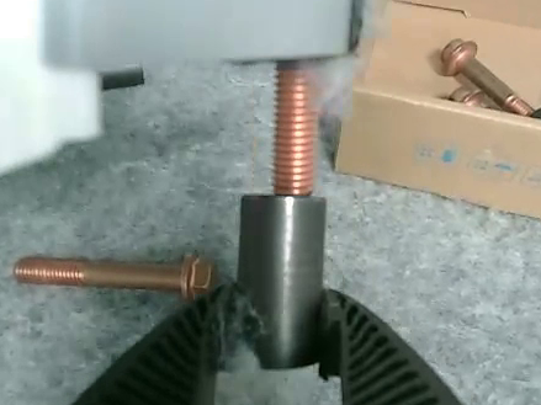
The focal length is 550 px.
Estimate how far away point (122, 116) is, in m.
0.263
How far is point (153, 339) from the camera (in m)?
0.101
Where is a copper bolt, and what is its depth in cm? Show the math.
Position in the image: (192, 276)
Edge pixels: (15, 277), (215, 277)
Span in the image = 215 - 15 = 200 px
True span ≈ 7.2 cm
Depth = focal length × true span / span in the image = 550 × 7.2 / 200 = 19.8 cm
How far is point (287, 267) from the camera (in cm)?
11.6
